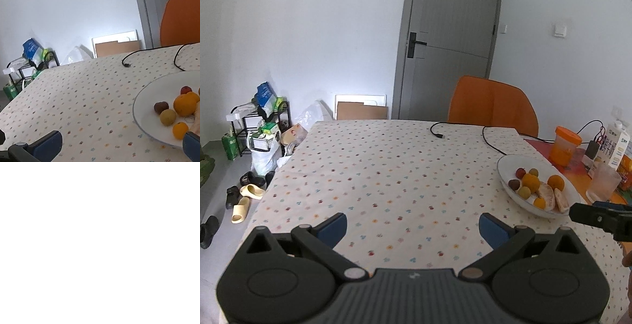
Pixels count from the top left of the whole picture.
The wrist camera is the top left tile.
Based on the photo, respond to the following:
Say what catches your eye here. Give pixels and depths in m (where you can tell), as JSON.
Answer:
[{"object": "white plate", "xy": [146, 97], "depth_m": 0.331}, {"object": "black cable", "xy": [174, 61]}]

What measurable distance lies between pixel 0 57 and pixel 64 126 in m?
2.360

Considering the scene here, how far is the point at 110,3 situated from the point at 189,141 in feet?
5.794

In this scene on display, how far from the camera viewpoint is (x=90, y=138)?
1.059 feet

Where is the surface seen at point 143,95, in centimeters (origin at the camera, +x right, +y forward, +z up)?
(7.8, 33.3, -2.5)

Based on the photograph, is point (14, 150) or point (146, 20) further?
point (146, 20)

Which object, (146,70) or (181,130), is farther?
(146,70)

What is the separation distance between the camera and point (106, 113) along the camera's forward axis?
14.75 inches

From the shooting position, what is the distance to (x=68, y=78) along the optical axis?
0.593 metres

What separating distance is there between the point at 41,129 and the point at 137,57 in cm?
36.0

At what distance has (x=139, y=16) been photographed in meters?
1.690

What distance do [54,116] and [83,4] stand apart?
1.577 meters

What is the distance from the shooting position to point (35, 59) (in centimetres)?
190.9

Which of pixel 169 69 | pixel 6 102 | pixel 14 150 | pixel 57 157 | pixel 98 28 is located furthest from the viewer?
pixel 6 102

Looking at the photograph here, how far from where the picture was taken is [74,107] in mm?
433

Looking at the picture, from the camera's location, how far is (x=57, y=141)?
12.0 centimetres

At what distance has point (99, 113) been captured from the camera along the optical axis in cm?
38.3

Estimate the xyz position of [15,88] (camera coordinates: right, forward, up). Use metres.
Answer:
(-1.059, 2.217, -0.089)
